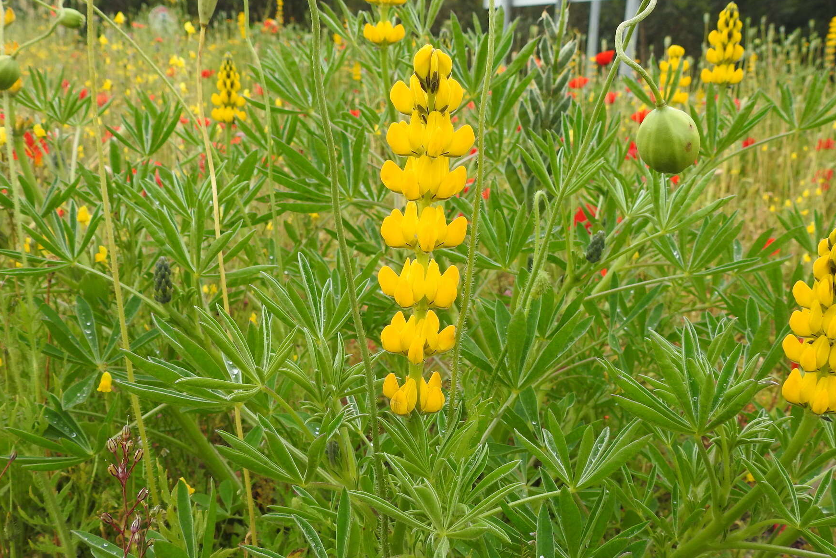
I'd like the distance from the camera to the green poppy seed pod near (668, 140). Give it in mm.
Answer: Maybe 253 millimeters.
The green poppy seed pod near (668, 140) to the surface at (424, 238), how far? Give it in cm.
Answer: It comes to 8.4 centimeters.
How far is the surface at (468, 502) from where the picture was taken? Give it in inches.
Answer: It's roughly 9.2 inches from the lens.
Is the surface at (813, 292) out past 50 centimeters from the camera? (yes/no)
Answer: no
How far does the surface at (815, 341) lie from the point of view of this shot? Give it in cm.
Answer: The surface at (815, 341) sits about 25.2 centimeters away.
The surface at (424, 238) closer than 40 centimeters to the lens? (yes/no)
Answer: yes
